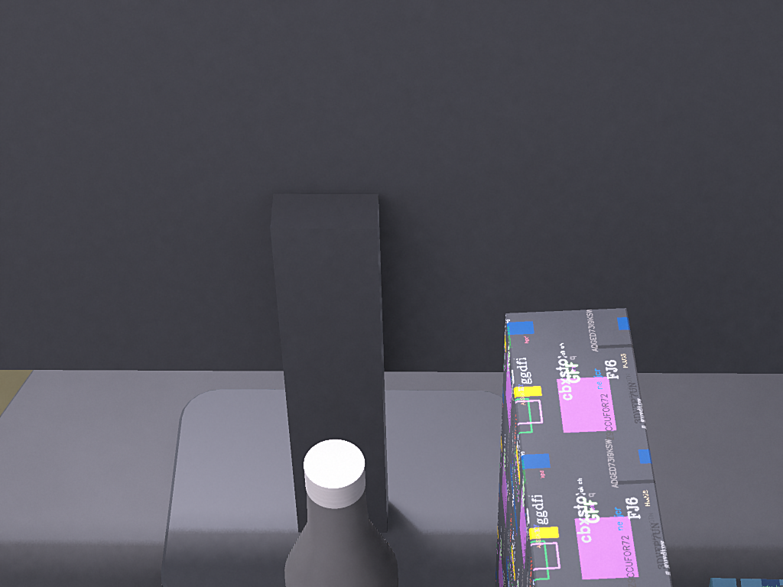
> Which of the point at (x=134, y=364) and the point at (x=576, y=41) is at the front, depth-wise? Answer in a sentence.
Of the two, the point at (x=134, y=364) and the point at (x=576, y=41), the one nearest the camera is the point at (x=576, y=41).
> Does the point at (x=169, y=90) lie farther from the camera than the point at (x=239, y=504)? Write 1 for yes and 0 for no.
0
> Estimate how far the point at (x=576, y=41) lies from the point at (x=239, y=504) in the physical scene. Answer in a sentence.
Taking depth into account, the point at (x=239, y=504) and the point at (x=576, y=41) are 41.9cm apart.
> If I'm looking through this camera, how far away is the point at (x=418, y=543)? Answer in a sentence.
From the lens, the point at (x=418, y=543) is about 119.1cm away.
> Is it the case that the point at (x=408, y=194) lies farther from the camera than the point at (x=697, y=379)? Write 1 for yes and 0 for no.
0
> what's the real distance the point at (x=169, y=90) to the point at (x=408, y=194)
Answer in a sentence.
The point at (x=169, y=90) and the point at (x=408, y=194) sit about 13.9cm from each other.
